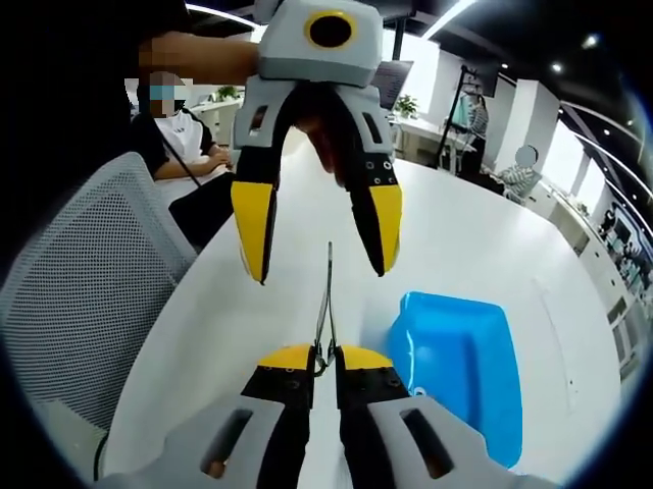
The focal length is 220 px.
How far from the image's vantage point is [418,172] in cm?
56.4

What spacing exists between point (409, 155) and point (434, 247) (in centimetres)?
267.1

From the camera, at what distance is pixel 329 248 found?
0.246 meters

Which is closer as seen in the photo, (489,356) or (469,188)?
(489,356)

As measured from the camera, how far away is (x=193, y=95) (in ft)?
7.874

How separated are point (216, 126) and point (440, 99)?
3855mm

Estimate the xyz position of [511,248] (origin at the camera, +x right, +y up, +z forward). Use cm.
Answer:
(40.4, 0.2, 34.7)

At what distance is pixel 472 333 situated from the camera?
0.607ft

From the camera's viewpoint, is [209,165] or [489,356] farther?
[209,165]

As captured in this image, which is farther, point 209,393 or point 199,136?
point 199,136

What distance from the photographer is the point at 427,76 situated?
2.620 metres

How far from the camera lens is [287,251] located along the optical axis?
0.863 ft

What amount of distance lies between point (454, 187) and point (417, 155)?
227.6cm

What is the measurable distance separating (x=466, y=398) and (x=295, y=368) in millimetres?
185

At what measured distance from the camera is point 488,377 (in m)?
0.139

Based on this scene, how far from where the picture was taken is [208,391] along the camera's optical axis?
0.424ft

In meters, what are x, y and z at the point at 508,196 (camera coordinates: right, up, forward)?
(1.674, 0.493, 1.431)

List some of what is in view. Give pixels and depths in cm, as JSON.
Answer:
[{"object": "container", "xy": [459, 357], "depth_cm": 17.4}]
